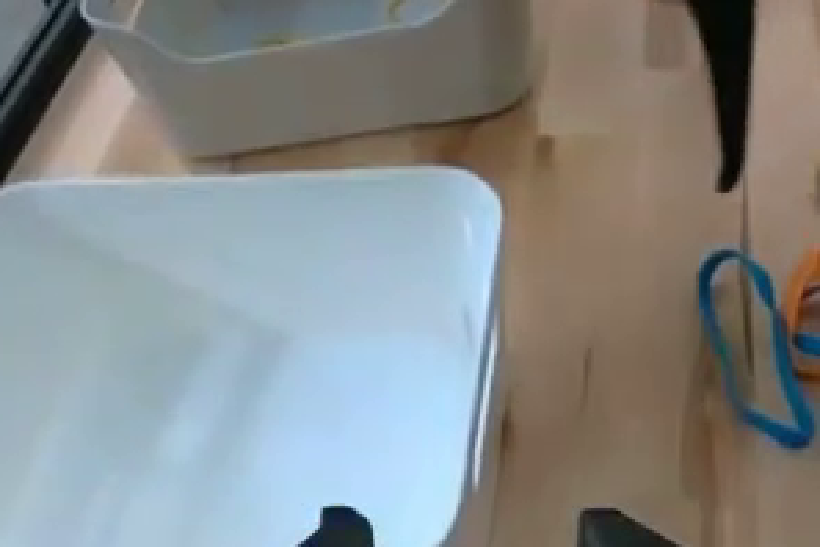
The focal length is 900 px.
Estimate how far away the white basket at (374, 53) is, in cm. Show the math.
Physical size ≈ 19.4 cm
Opposite edges: (89, 20), (528, 20)
Size in the image = 528 − 89 = 439 px
Distance from the camera = focal length × physical size ÷ size in the image = 900 × 19.4 ÷ 439 = 39.8 cm
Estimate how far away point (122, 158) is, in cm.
45.2
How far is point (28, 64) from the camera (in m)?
0.491
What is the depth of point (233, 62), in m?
0.381
